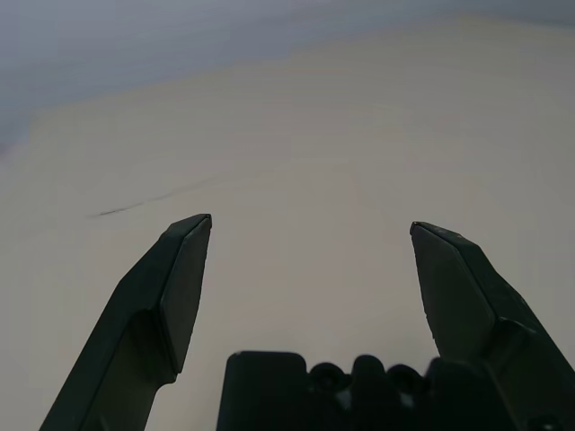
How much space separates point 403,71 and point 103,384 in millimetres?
660

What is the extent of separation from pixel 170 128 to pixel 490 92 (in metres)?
0.49

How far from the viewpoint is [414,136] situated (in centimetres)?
43.3

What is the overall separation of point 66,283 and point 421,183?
1.134 feet

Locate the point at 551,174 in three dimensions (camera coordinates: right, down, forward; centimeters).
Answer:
(24.4, -4.1, 32.9)

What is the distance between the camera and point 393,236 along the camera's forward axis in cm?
29.7

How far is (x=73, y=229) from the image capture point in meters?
0.39

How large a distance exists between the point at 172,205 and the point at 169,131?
0.23 metres

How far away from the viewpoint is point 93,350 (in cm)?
6.8

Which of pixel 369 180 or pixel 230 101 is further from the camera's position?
pixel 230 101

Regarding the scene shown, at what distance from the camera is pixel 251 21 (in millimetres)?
730

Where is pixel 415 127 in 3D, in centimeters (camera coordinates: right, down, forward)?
(16.1, -11.4, 44.9)

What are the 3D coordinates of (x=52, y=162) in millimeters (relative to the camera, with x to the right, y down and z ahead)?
(-373, -88, 559)

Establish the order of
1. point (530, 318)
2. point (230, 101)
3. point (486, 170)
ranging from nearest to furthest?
1. point (530, 318)
2. point (486, 170)
3. point (230, 101)

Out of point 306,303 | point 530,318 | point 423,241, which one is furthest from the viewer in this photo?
point 306,303

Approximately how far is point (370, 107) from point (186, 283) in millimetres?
485

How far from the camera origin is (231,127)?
21.73 inches

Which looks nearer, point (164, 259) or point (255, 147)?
point (164, 259)

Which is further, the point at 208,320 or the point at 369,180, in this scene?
the point at 369,180

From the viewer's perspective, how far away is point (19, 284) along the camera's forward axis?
32.9 cm

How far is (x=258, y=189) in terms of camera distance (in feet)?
1.29

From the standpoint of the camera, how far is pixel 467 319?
0.09 m

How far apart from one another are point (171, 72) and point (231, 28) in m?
0.16
